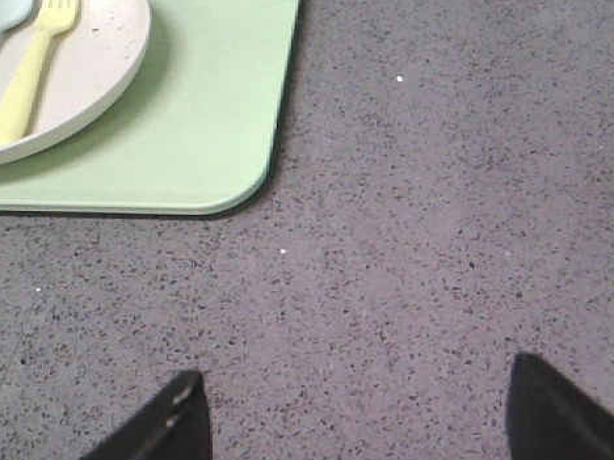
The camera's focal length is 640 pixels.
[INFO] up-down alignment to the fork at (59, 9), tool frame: Up: 2.3 inches.
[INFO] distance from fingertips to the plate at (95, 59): 14.9 inches.
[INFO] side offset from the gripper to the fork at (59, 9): Left: 8.1 inches.
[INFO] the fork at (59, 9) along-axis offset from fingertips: 14.8 inches.
